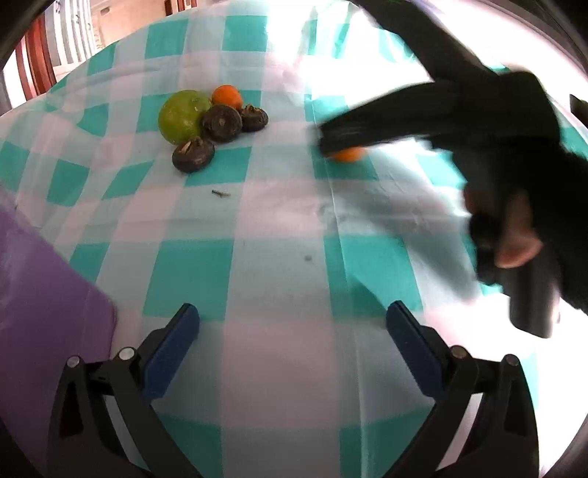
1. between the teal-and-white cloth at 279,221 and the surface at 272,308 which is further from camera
The teal-and-white cloth at 279,221
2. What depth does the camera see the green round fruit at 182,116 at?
7.0 inches
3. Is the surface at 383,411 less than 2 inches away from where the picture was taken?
No
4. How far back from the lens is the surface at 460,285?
4.7 inches
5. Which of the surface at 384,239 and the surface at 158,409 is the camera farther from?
The surface at 384,239
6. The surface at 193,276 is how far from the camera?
5.0 inches
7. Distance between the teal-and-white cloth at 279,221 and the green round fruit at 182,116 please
5.9 inches
